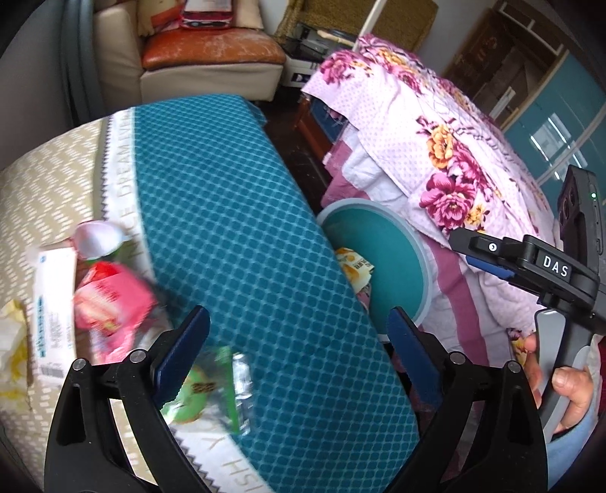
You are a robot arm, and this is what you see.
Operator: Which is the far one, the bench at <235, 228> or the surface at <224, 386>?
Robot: the bench at <235, 228>
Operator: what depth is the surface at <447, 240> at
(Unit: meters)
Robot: ~0.39m
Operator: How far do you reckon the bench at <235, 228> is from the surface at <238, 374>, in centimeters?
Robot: ~14cm
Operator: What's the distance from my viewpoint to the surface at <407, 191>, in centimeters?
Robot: ~46cm
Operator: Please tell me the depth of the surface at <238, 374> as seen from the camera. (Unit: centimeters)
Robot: ~16cm
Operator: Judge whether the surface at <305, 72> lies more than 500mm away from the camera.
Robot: yes
